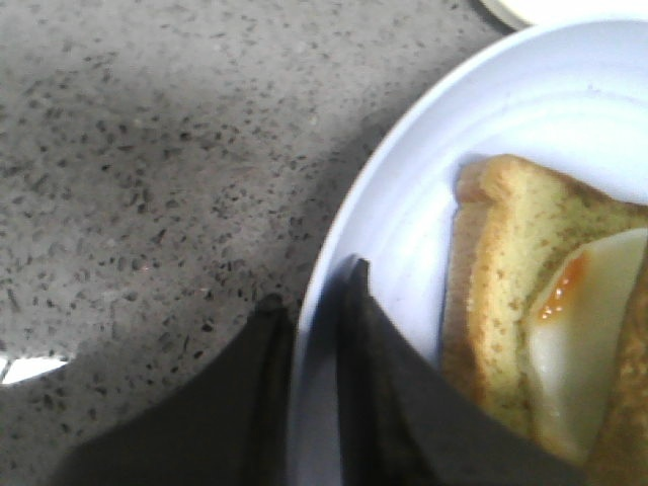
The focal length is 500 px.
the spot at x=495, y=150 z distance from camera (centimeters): 14.7
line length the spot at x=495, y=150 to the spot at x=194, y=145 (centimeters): 8.6
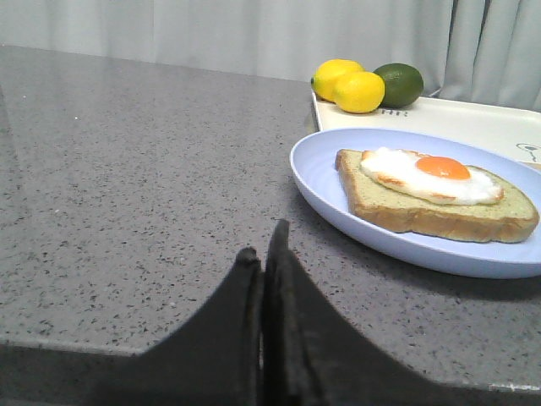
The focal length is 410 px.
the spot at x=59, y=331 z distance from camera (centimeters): 19.1
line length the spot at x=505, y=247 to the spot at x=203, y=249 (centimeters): 21.2
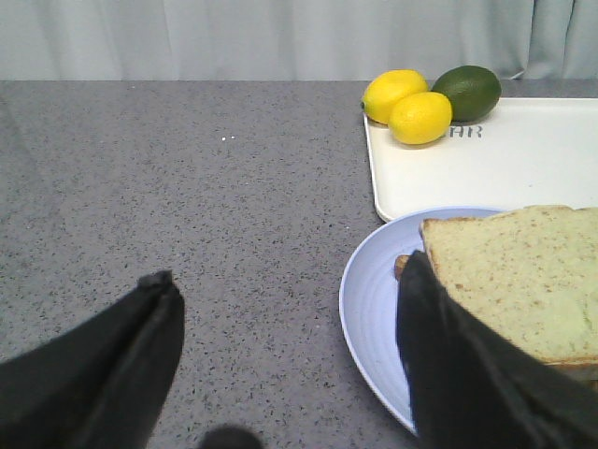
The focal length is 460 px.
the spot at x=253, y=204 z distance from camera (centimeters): 46.2
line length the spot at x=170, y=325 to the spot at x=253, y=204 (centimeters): 36.5
